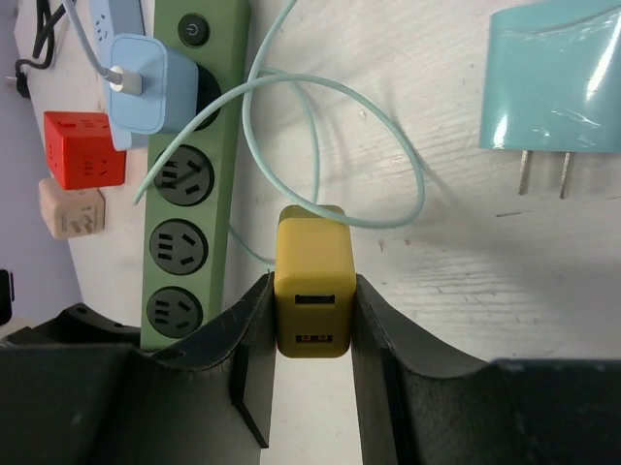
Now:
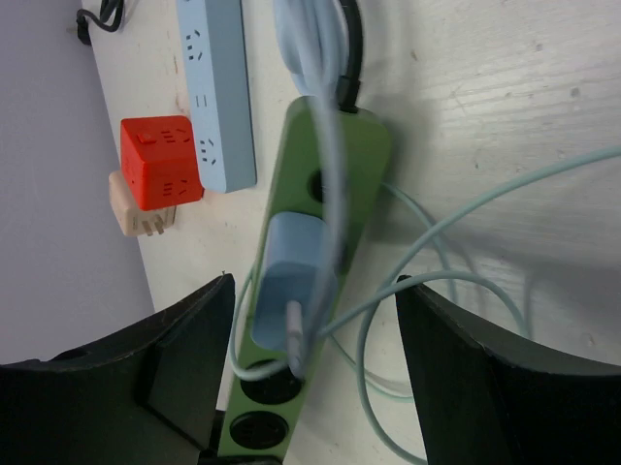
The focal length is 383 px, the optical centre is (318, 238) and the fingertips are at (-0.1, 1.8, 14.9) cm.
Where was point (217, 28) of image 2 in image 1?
[118, 11]
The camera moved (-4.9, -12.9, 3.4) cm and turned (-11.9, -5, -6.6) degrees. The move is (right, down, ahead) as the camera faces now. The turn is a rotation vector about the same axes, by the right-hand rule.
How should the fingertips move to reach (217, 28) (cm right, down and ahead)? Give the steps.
Same point in image 1: (118, 11)
Lens distortion: small
Without the rotation = (118, 11) rotated by (11.9, 5, 6.6) degrees = (164, -124)
Parallax in y = -124 - 28 = -152 px
Pixels from centre = -124 - 238 = -362 px
Depth = (focal length * move down - pixels from centre * move ahead) / parallax = (383 * (-12.9) - (-362) * 3.4) / (-152) = (-4940.7 - (-1230.8)) / (-152) = -3709.9 / (-152) = 24.4 cm
Right of the camera ~ -6.5 cm
Down from the camera ~ -13.6 cm
From the fingertips = (right, down, depth) - fingertips = (-6.5, -13.6, 24.4) - (-0.1, 1.8, 14.9) = (-6.4, -15.4, 9.5) cm
Between the fingers? no
